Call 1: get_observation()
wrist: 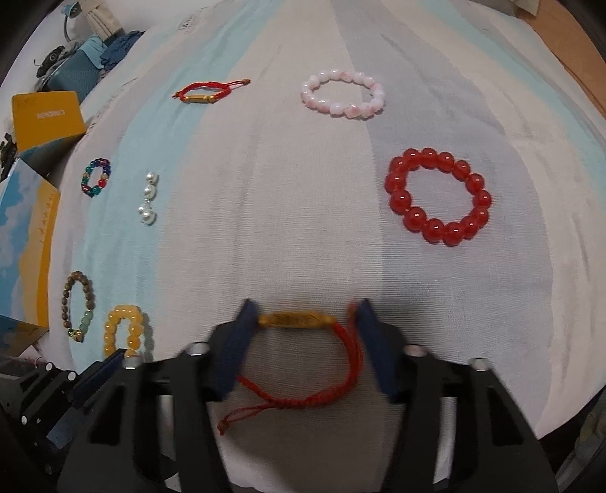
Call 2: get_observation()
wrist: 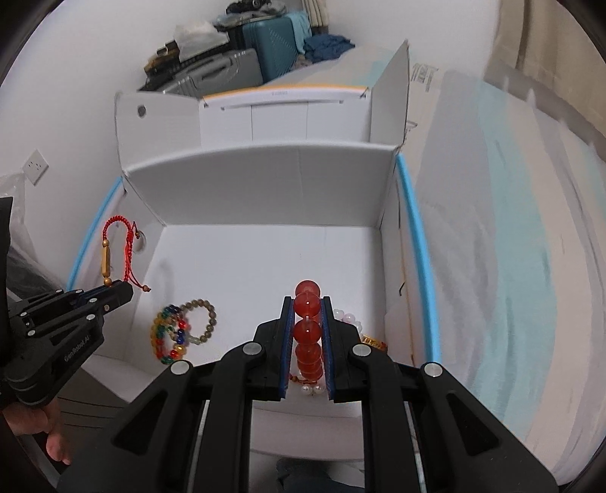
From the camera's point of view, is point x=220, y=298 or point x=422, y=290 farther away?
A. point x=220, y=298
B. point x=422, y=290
A
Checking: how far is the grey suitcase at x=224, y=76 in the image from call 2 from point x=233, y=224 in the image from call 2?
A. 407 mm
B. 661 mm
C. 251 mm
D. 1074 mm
B
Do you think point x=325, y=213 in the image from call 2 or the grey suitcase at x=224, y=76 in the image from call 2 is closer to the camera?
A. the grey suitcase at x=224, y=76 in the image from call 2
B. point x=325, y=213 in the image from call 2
B
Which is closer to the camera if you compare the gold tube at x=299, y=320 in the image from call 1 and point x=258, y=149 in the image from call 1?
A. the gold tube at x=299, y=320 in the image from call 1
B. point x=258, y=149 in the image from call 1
A
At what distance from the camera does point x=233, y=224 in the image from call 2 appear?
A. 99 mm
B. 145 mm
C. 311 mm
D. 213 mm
C
